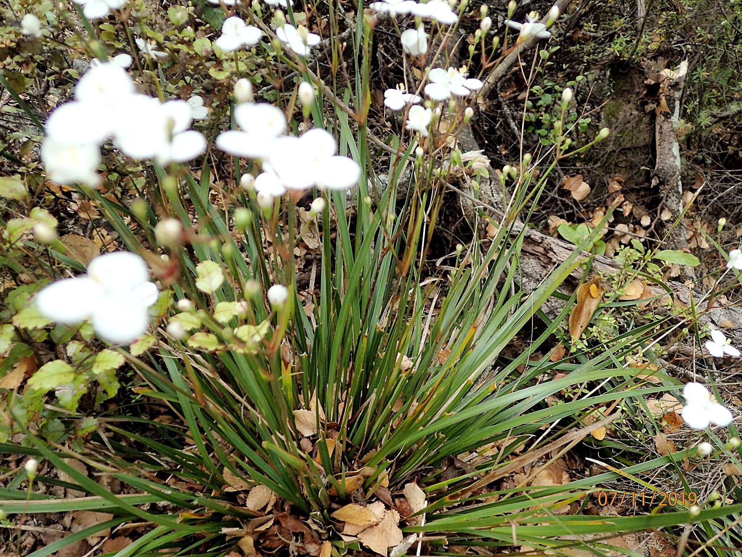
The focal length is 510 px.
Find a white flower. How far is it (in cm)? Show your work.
Position in the image: (104, 298)
Opposite edges: (37, 304), (157, 292)
Size in the image = √((157 - 37)² + (304 - 292)²) = 121 px
Actual size ≈ 2.8 cm
Distance from the camera = focal length · actual size / size in the image = 510 · 2.8 / 121 = 11.8 cm
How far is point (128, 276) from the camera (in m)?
0.119
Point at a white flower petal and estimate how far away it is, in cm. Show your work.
Position in the image: (68, 300)
Opposite edges: (37, 306), (98, 292)
Size in the image = √((98 - 37)² + (306 - 292)²) = 63 px
Actual size ≈ 1.4 cm
Distance from the camera = focal length · actual size / size in the image = 510 · 1.4 / 63 = 11.3 cm
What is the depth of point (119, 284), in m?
0.119
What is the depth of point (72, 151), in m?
0.118
